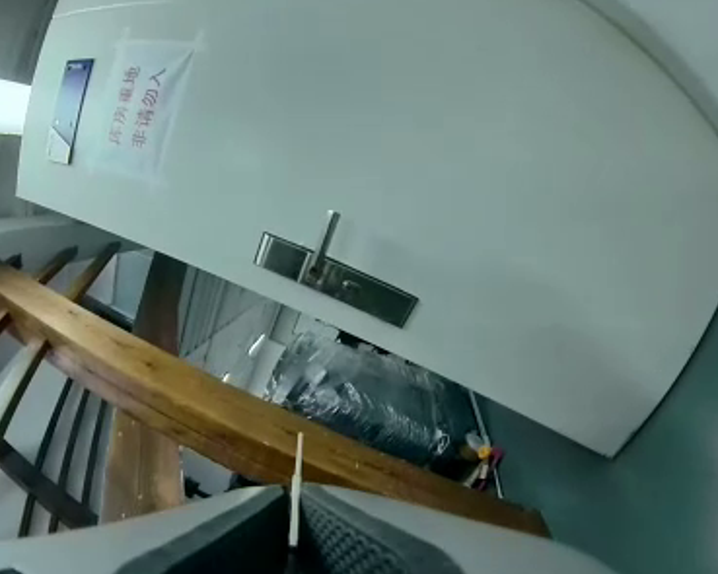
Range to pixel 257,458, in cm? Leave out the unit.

60.3

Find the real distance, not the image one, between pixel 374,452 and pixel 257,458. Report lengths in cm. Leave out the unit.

32.6

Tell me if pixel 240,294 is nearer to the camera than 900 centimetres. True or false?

true

